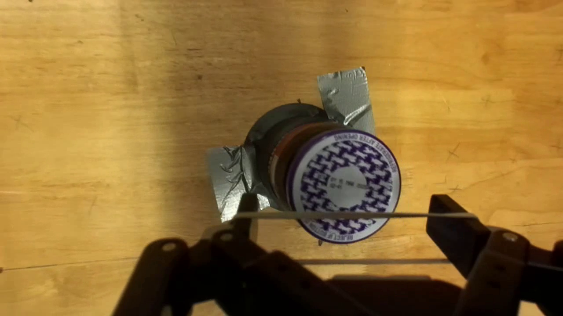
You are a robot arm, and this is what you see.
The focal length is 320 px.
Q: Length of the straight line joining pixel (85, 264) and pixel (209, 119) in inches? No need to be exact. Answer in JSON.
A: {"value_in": 7}
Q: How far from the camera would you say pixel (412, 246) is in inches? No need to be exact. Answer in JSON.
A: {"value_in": 13}
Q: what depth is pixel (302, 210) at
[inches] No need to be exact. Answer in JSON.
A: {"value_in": 7}
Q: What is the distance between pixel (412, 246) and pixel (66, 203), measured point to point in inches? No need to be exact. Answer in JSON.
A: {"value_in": 13}
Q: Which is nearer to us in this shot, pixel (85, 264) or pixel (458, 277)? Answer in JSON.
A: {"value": "pixel (85, 264)"}
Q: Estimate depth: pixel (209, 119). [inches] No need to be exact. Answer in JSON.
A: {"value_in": 12}
